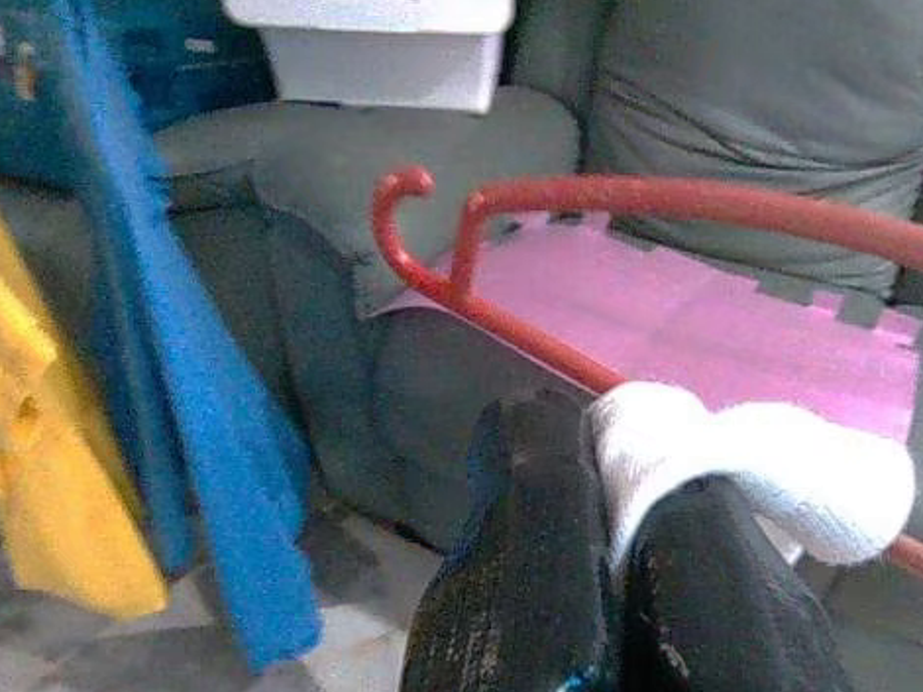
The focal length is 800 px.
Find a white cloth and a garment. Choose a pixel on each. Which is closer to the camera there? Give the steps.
White cloth: at (833, 486), depth: about 7.9 cm
Garment: at (0, 402), depth: about 58.2 cm
Comparison: 7.9 < 58.2
Answer: white cloth
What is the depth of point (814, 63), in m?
1.053
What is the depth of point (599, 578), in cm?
6.4
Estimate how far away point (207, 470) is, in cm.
72.9
